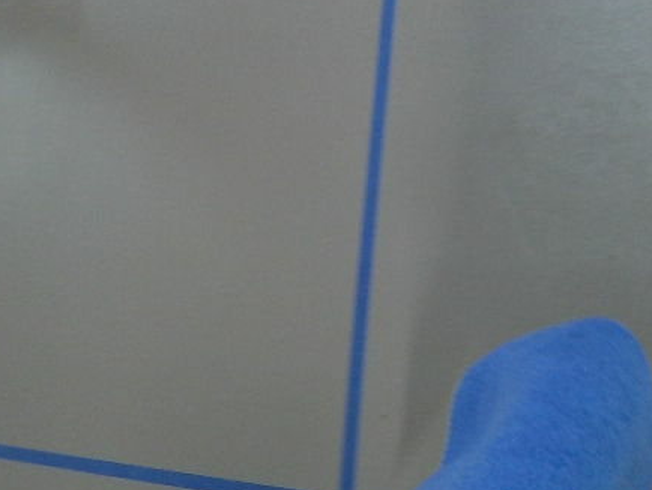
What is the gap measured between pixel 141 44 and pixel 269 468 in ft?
1.180

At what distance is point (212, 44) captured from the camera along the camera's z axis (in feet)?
1.854

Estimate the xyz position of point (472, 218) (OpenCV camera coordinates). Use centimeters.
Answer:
(9.7, -1.7, 45.4)

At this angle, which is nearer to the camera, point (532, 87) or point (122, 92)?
point (532, 87)

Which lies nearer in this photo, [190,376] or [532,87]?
[532,87]

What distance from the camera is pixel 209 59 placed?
56.3 cm

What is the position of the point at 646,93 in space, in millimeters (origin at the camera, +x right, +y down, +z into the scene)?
(202, -95, 425)

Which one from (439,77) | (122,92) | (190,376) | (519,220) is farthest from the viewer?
(122,92)

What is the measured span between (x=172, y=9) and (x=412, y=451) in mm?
403

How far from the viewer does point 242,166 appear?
1.744ft

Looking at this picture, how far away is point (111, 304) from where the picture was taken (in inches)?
21.82

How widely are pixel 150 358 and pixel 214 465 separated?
95 mm

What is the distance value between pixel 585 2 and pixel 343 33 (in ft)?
0.567

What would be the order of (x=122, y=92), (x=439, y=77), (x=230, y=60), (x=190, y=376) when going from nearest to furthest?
(x=439, y=77)
(x=190, y=376)
(x=230, y=60)
(x=122, y=92)

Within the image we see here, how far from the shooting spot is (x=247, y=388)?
49.4 cm

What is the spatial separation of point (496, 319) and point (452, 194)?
3.48 inches

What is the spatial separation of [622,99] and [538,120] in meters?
0.053

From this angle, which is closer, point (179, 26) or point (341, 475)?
point (341, 475)

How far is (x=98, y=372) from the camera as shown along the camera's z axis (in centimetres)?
54.7

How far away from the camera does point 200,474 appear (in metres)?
0.496

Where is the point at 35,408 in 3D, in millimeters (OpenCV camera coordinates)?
(-229, 129, 563)

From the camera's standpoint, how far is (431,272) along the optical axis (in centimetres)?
45.8

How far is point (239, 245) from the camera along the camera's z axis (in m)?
0.519
